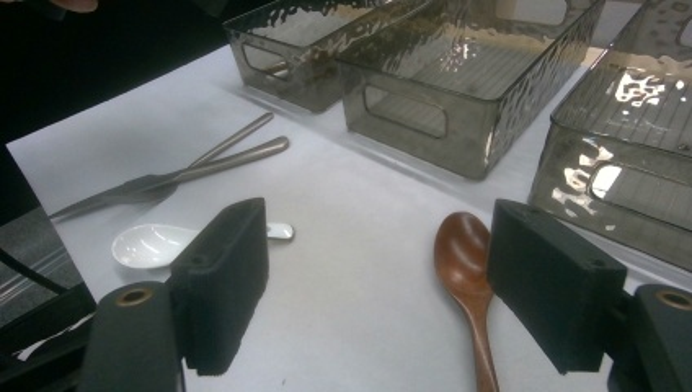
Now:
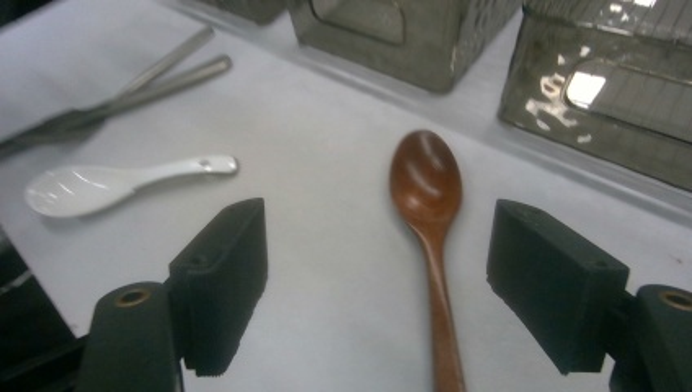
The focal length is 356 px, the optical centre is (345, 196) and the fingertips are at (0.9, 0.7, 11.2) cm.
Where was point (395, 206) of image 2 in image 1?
[440, 279]
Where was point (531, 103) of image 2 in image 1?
[558, 194]
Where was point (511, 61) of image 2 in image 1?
[540, 158]
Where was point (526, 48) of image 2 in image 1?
[553, 148]
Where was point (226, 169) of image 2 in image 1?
[281, 235]
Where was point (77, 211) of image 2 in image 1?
[152, 264]
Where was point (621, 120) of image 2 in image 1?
[642, 213]
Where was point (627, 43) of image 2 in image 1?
[640, 151]
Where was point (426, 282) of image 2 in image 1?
[471, 351]
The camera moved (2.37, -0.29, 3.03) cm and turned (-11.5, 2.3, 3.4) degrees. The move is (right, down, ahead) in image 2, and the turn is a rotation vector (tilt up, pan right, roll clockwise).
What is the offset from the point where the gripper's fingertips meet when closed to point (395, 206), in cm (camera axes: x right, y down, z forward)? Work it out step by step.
Same point in image 1: (440, 279)
Lens distortion: small
With the camera's turn undone = (440, 279) rotated by (11.5, -2.3, -3.4) degrees = (425, 201)
Shift in x = 425 - 395 = 30 px
Pixels from centre = 425 - 345 = 80 px
Depth = (focal length * move right - pixels from centre * move ahead) / shift = (356 * 2.37 - 80 * 3.03) / 30 = (843.72 - 242.4) / 30 = 601.32 / 30 = 20.0 cm
Right of the camera = (x - centre x) * depth / focal length = (395 - 345) * 20.0 / 356 = 2.8 cm
Down from the camera = (y - centre y) * depth / focal length = (206 - 196) * 20.0 / 356 = 0.6 cm
From the fingertips = (right, down, depth) - fingertips = (2.8, 0.6, 20.0) - (0.9, 0.7, 11.2) = (1.9, -0.1, 8.8) cm
Between the fingers? no
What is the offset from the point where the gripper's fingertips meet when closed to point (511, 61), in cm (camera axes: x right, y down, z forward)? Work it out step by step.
Same point in image 1: (540, 158)
Lens distortion: small
With the camera's turn undone = (540, 158) rotated by (11.5, -2.3, -3.4) degrees = (525, 73)
Shift in x = 525 - 511 = 14 px
Pixels from centre = 525 - 345 = 180 px
Depth = (focal length * move right - pixels from centre * move ahead) / shift = (356 * 2.37 - 180 * 3.03) / 14 = (843.72 - 545.4) / 14 = 298.32 / 14 = 21.3 cm
Right of the camera = (x - centre x) * depth / focal length = (511 - 345) * 21.3 / 356 = 9.9 cm
Down from the camera = (y - centre y) * depth / focal length = (61 - 196) * 21.3 / 356 = -8.1 cm
From the fingertips = (right, down, depth) - fingertips = (9.9, -8.1, 21.3) - (0.9, 0.7, 11.2) = (9.0, -8.8, 10.1) cm
Between the fingers? no
